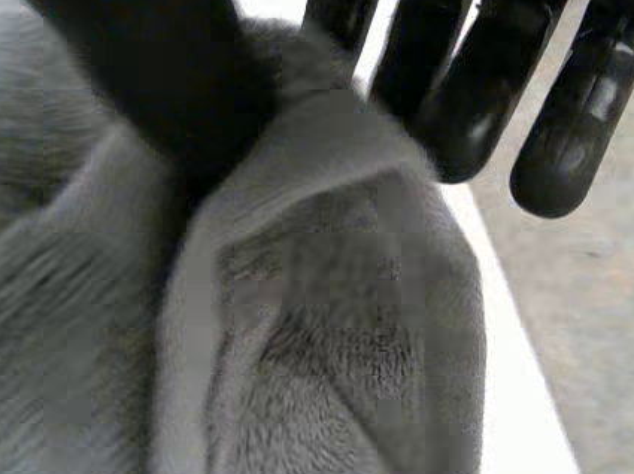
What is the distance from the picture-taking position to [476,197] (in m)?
0.727

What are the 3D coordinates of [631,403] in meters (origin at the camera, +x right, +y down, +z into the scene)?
(0.299, 0.159, 0.539)

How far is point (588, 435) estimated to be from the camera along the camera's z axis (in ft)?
1.816

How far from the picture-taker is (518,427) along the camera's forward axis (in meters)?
0.454

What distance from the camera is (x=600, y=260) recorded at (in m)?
0.604

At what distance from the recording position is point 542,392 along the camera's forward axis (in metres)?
0.571

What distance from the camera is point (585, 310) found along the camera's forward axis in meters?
0.596

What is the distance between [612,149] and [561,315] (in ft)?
0.658

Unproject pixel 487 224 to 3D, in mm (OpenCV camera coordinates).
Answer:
(208, -15, 704)

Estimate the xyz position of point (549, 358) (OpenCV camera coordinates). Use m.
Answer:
(0.243, 0.127, 0.601)

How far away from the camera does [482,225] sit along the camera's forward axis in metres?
0.701

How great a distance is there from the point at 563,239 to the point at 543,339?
114 mm

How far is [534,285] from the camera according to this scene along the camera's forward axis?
2.097 ft

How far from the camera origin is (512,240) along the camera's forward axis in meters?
0.675

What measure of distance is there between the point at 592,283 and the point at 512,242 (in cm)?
10.7
